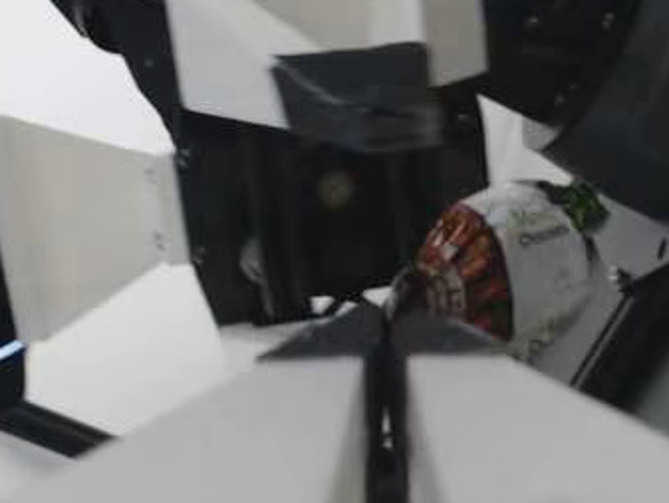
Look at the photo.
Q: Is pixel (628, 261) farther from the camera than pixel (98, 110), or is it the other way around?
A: pixel (98, 110)
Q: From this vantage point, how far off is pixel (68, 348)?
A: roughly 93.0 centimetres
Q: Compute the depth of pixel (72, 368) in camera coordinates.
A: roughly 93.3 centimetres
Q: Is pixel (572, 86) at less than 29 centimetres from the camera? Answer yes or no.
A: no
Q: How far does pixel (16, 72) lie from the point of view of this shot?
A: roughly 95.0 centimetres
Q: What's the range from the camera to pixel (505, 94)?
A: roughly 63.1 centimetres
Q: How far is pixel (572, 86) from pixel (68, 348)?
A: roughly 46.5 centimetres
